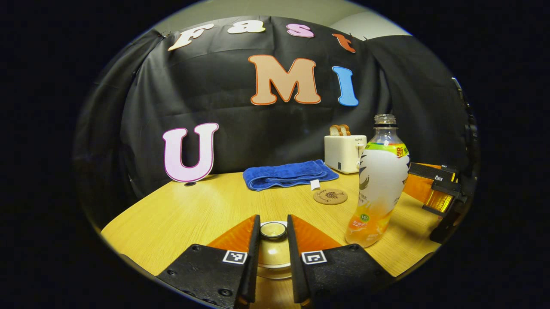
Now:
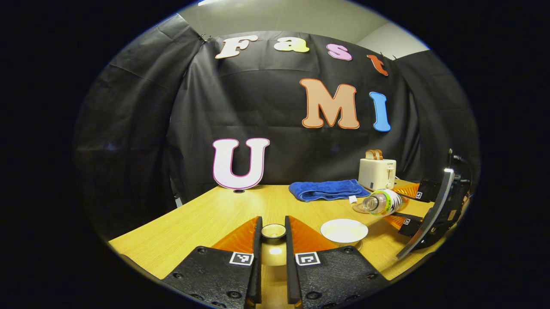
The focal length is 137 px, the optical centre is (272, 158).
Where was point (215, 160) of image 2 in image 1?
[165, 153]
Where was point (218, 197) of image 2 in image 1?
[171, 192]
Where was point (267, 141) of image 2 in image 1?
[216, 126]
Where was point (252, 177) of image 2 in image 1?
[203, 167]
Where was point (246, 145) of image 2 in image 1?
[194, 132]
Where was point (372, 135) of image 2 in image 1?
[337, 110]
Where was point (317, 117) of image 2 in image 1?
[269, 93]
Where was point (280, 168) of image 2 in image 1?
[232, 153]
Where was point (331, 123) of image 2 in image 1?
[285, 99]
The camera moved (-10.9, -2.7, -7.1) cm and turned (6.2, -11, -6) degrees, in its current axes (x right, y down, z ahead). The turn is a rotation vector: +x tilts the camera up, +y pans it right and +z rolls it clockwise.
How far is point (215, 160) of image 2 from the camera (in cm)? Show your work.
In image 1: (165, 153)
Lens distortion: too large to triangulate
Depth by eye ≈ 71.3 cm
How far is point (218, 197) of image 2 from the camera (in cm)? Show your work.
In image 1: (171, 192)
Lens distortion: too large to triangulate
Depth by eye ≈ 53.4 cm
